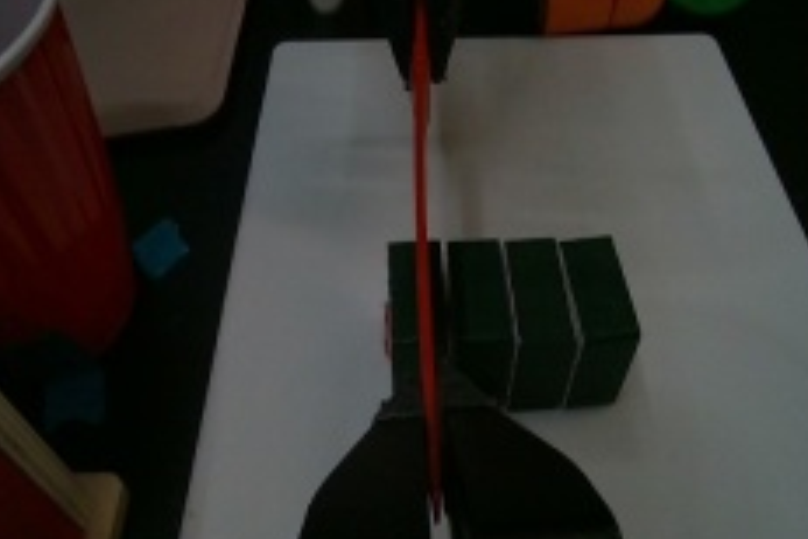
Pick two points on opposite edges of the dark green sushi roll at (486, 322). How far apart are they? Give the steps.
Actual size: about 1.7 cm
Edge pixels: (452, 322), (508, 322)
Apparent size = 508 - 452 = 56 px
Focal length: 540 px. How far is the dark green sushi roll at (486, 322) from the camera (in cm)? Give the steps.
Distance = focal length * actual size / apparent size = 540 * 1.7 / 56 = 16.4 cm
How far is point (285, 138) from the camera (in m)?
0.263
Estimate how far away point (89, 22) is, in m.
0.312
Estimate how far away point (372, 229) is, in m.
0.232
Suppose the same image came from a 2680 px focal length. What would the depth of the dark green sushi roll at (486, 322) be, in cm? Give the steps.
Distance = focal length * actual size / apparent size = 2680 * 1.7 / 56 = 81.4 cm
